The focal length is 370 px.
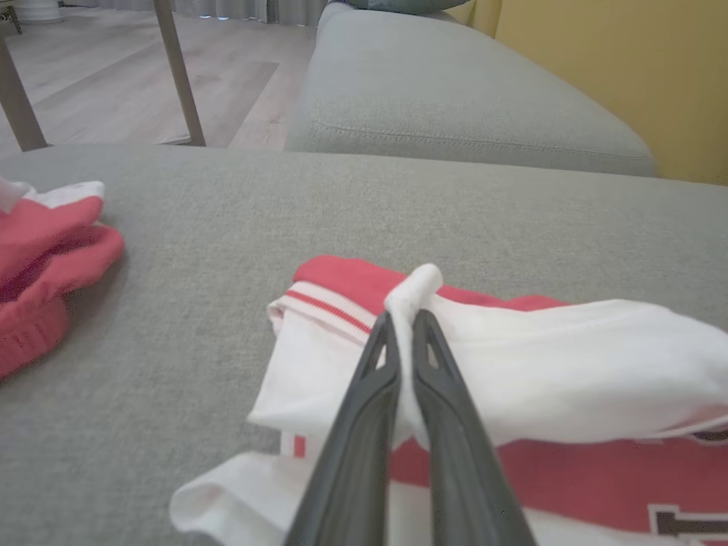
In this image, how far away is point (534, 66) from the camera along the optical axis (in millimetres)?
839

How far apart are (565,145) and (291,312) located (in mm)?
506

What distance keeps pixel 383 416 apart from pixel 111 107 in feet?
5.650

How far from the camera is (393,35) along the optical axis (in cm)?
87.3

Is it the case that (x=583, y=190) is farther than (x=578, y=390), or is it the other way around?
(x=583, y=190)

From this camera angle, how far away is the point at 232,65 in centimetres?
197.6

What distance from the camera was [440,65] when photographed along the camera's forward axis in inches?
25.48

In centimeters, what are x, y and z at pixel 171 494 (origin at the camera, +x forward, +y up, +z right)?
(11.0, -6.5, -5.6)

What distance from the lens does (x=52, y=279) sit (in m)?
0.142

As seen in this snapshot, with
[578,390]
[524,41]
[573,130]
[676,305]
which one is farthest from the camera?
[524,41]

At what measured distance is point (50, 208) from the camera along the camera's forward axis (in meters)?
0.189

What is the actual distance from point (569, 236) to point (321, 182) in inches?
6.69

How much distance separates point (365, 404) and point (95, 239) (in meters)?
0.167

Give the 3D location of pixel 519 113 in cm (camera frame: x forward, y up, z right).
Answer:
(51.7, 23.0, 22.3)

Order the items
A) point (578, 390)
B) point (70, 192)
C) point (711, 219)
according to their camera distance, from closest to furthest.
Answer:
1. point (578, 390)
2. point (70, 192)
3. point (711, 219)

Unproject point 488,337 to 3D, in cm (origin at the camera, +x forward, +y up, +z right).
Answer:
(11.1, -2.0, 3.9)

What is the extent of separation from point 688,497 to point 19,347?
230 mm

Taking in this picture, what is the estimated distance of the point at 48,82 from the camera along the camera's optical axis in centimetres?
159.4

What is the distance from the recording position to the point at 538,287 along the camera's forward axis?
7.09 inches

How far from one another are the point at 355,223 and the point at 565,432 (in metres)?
0.159

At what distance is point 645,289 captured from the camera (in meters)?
0.181

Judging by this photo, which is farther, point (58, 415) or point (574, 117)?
point (574, 117)
